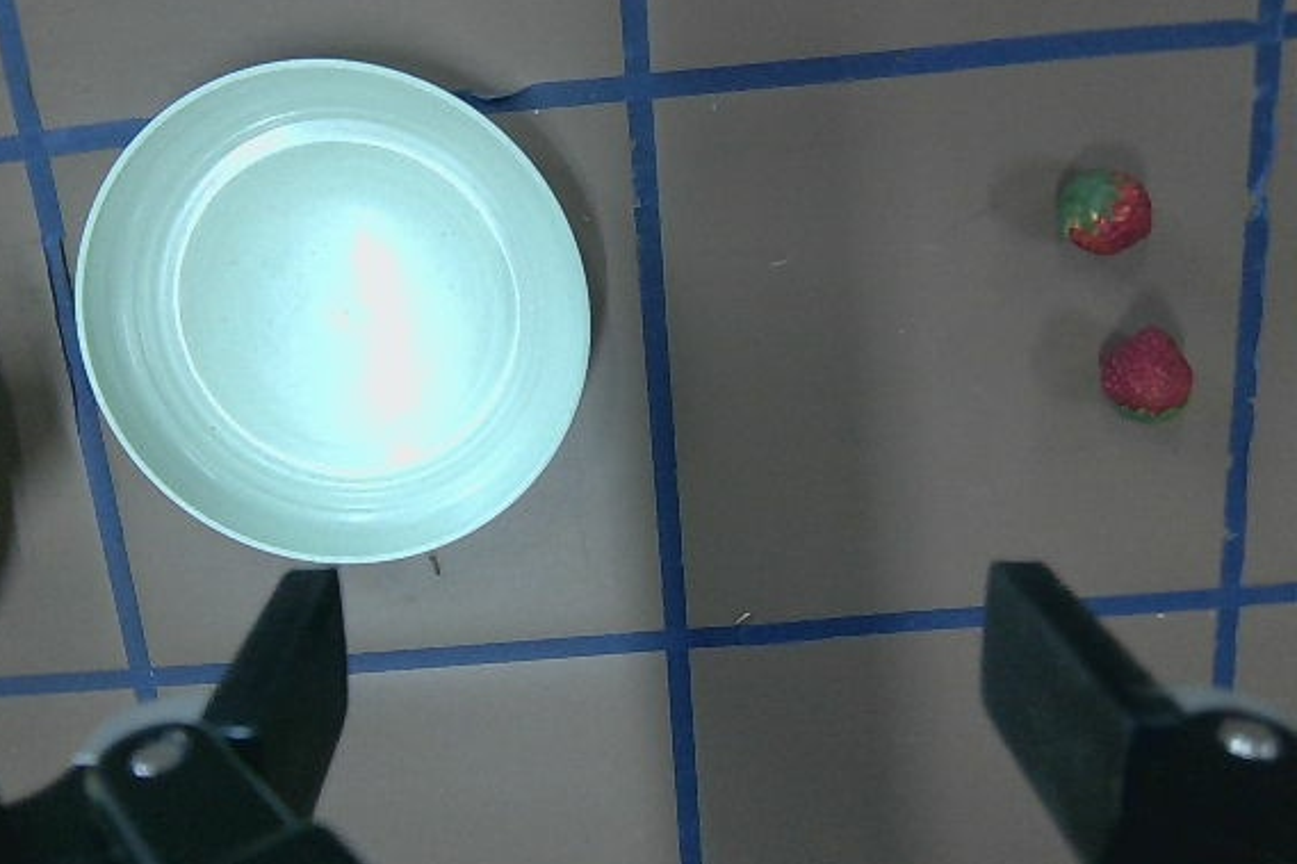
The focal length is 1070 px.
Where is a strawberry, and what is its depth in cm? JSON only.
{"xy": [1102, 201], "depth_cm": 39.8}
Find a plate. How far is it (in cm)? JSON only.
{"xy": [331, 288], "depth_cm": 42.3}
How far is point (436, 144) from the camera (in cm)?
40.2
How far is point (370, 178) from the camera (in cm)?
41.1
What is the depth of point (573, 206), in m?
0.418
